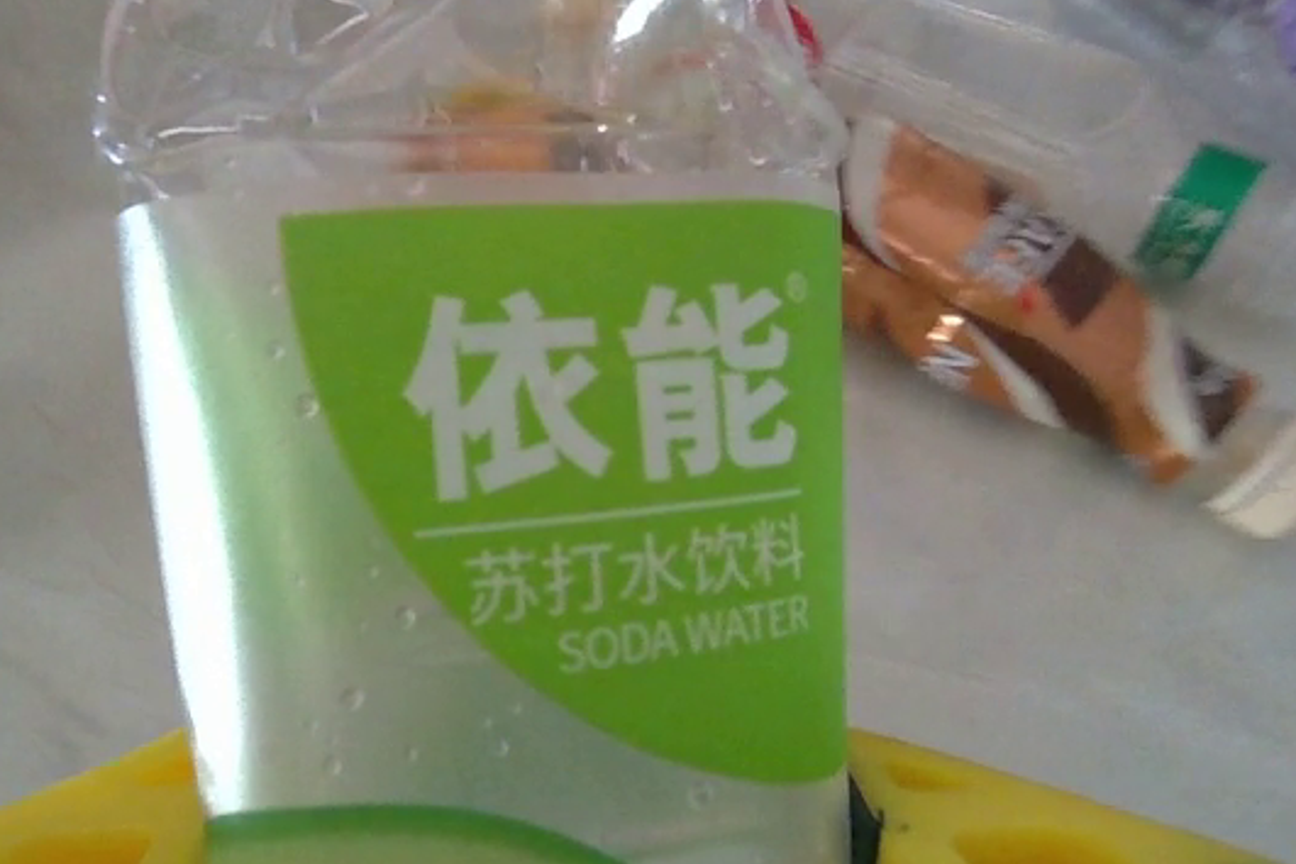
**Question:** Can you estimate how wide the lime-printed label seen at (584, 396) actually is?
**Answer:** 33 mm.

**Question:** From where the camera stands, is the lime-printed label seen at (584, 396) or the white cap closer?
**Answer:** The lime-printed label.

